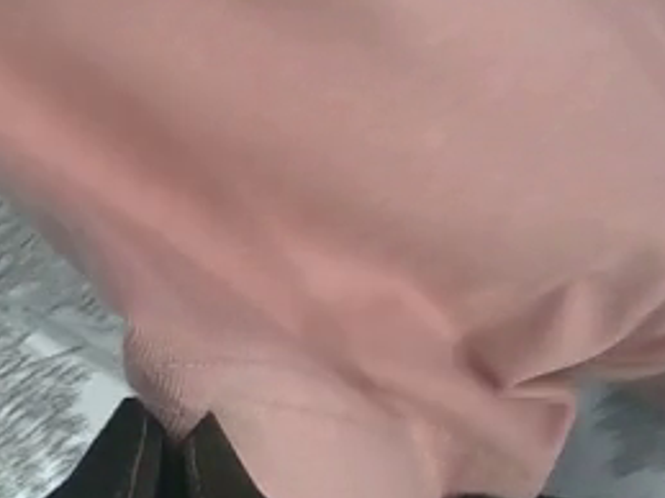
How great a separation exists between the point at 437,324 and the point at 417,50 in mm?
66

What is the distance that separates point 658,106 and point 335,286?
2.76 inches

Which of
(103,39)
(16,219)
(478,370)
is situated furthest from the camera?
(478,370)

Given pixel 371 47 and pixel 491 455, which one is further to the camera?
pixel 491 455

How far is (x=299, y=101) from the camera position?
17.3 cm

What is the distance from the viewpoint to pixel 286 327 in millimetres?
194

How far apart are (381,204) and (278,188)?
0.020m

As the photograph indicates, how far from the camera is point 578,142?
197mm

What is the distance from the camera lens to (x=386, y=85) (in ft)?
0.575

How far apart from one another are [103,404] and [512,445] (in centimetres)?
9.4

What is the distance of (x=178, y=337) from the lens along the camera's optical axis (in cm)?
16.9

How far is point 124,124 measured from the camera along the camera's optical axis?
16.8 centimetres

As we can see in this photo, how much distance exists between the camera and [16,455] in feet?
0.662

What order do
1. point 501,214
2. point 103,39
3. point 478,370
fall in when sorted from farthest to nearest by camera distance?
1. point 478,370
2. point 501,214
3. point 103,39

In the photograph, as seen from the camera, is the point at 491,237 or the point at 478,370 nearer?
the point at 491,237

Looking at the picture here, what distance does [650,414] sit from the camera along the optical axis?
0.925 feet

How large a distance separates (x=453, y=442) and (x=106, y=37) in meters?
0.123

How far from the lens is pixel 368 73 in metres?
0.173

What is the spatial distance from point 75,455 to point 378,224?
0.081m

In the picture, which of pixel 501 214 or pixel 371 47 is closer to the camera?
pixel 371 47

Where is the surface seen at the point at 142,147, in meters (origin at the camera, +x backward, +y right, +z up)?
(-0.171, -0.033, 0.017)

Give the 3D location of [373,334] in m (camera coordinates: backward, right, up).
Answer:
(-0.208, 0.008, -0.018)

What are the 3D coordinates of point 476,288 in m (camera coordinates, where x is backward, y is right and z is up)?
(-0.212, 0.029, -0.008)
